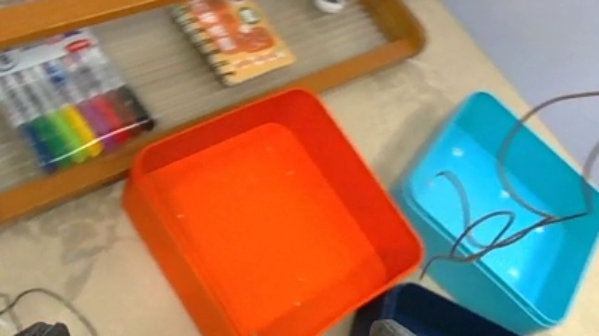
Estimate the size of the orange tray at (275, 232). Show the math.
Physical size ≈ 19.7 cm
Edge pixels: (198, 125), (335, 324)
Apparent size = sqrt((335 - 198)^2 + (324 - 125)^2) = 242 px
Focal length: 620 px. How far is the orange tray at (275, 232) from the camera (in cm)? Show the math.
Distance = focal length * physical size / apparent size = 620 * 19.7 / 242 = 50.5 cm
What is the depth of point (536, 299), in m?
0.595
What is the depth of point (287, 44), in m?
0.617
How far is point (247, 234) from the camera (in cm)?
51.5
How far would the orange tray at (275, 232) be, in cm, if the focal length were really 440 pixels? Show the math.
Distance = focal length * physical size / apparent size = 440 * 19.7 / 242 = 35.8 cm
